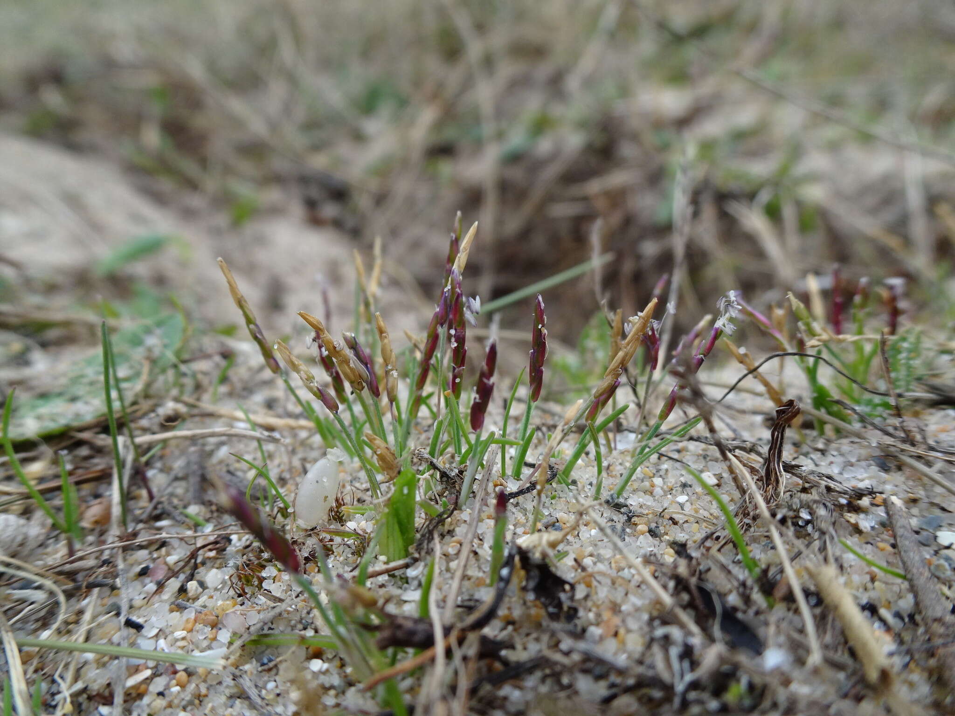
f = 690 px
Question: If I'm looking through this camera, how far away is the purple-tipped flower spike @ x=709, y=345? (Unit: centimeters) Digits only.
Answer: 7.9

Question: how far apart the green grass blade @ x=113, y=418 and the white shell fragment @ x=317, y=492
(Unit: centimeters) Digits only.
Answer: 2.8

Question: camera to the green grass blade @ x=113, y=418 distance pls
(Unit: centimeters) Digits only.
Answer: 8.5

